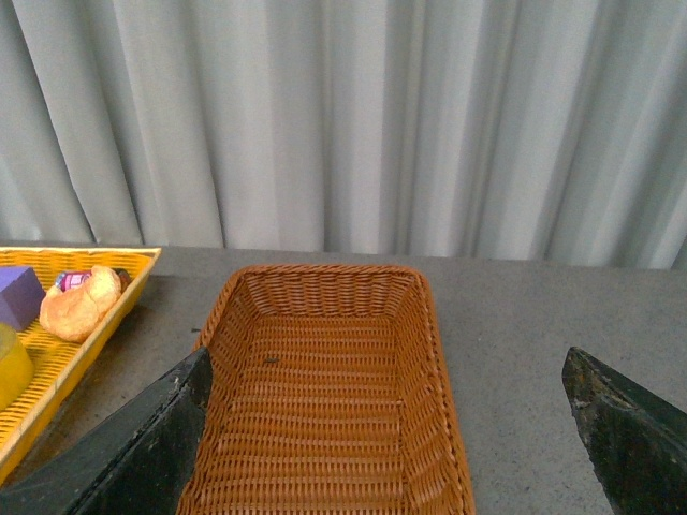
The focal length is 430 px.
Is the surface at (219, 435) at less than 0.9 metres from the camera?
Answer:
yes
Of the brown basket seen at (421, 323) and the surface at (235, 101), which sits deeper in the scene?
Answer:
the surface at (235, 101)
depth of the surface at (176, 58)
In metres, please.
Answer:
0.568 metres
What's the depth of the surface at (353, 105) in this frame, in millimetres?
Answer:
606 millimetres
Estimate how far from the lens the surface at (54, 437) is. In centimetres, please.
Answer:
40.8 centimetres
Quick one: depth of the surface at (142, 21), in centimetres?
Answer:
53.3 centimetres
